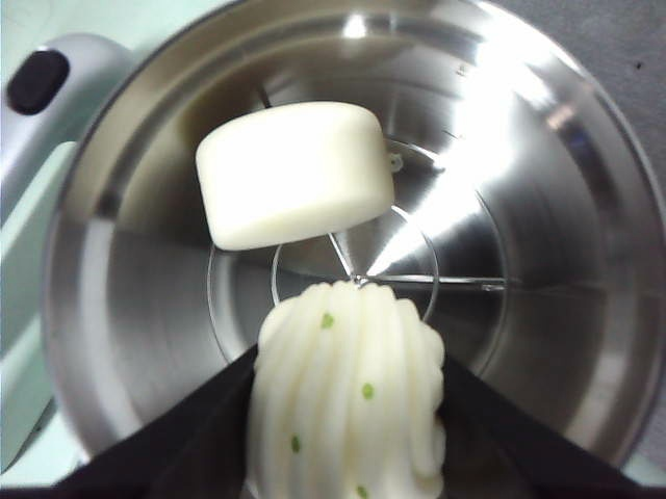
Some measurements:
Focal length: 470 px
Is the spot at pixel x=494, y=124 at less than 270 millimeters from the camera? yes
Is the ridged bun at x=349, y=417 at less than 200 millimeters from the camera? yes
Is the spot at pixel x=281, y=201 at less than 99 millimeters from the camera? no
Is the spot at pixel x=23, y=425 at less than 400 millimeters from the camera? yes
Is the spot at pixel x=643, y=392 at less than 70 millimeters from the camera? no
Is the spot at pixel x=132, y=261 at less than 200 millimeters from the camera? yes
